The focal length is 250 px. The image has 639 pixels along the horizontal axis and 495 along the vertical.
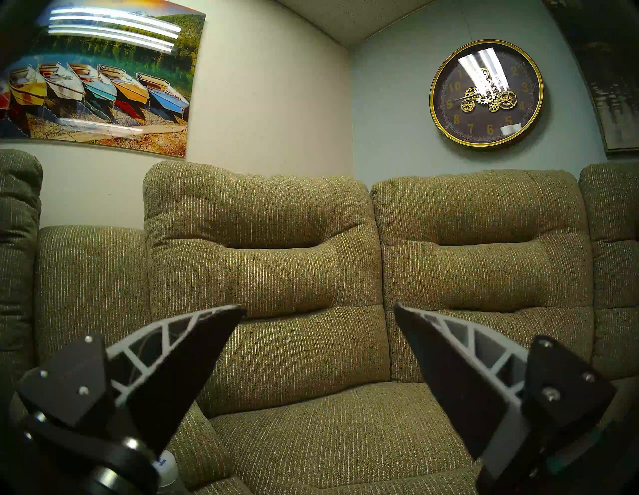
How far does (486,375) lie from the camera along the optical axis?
0.060m

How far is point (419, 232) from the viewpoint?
0.756 m

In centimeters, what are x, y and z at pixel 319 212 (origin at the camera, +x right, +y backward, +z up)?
(1.1, -75.1, 9.4)

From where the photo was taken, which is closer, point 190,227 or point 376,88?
point 190,227

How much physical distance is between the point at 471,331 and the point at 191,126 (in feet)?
4.042

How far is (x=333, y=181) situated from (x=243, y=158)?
57.7cm

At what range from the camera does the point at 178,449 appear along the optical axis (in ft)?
0.745

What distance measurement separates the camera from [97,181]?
0.762m

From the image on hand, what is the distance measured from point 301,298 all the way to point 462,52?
1.533 m

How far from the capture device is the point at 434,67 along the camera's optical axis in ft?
4.215

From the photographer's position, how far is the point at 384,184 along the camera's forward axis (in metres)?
0.867

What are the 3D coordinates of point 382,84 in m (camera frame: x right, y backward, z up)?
(0.451, -1.558, 1.084)

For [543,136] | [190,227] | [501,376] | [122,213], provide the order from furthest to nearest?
[543,136]
[122,213]
[190,227]
[501,376]

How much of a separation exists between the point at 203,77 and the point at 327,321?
3.948ft

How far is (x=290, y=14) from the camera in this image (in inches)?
55.37

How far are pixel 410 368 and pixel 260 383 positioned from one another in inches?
15.87

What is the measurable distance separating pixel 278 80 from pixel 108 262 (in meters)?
1.298

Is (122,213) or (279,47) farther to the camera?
(279,47)

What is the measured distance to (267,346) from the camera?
0.568 metres

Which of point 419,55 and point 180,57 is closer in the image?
point 180,57

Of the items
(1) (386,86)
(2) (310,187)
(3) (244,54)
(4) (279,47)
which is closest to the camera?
(2) (310,187)

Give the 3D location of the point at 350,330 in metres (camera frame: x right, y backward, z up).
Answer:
(0.093, -0.636, -0.234)

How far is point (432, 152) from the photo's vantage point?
131.7 cm
